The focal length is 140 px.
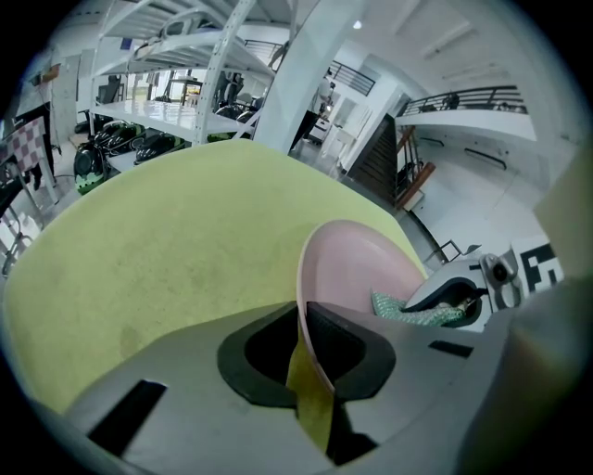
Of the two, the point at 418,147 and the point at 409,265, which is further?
the point at 418,147

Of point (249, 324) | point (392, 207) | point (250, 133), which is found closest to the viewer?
point (249, 324)

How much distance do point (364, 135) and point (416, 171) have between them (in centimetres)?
161.2

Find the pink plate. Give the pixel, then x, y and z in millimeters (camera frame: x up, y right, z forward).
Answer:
(361, 269), at (-46, 83, 178)

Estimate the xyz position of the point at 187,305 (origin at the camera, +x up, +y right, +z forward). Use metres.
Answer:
(-0.053, -0.086, 0.083)

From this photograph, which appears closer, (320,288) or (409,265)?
(320,288)

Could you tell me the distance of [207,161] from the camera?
0.707ft

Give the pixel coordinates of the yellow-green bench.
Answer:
[157,241]

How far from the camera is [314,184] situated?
34.5cm

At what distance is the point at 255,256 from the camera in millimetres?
140

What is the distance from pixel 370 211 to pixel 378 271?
0.267m

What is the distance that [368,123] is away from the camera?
6.999 ft

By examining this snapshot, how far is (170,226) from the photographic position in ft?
0.373

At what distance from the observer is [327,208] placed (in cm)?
28.5

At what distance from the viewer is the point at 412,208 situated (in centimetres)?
348.6

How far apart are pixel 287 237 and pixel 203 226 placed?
0.100 meters

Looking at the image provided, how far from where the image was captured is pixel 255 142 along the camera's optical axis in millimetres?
401

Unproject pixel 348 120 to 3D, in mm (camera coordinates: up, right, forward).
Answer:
(3162, 1313, 3080)

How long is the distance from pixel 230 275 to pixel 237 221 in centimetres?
7.1
